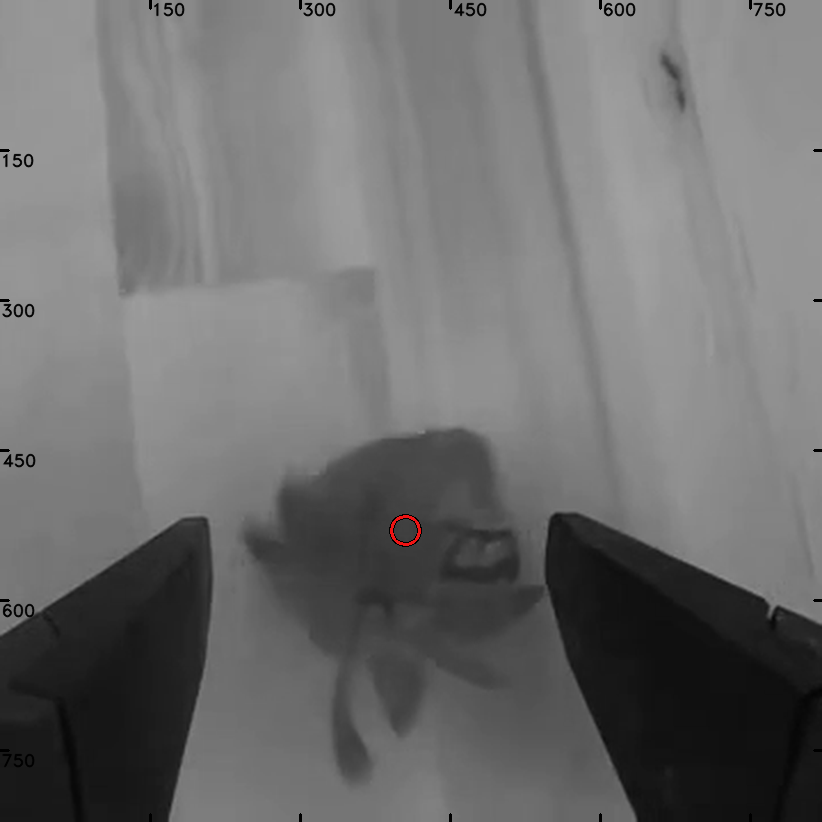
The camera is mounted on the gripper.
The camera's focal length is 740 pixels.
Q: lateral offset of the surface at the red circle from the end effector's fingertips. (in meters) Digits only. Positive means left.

-0.003

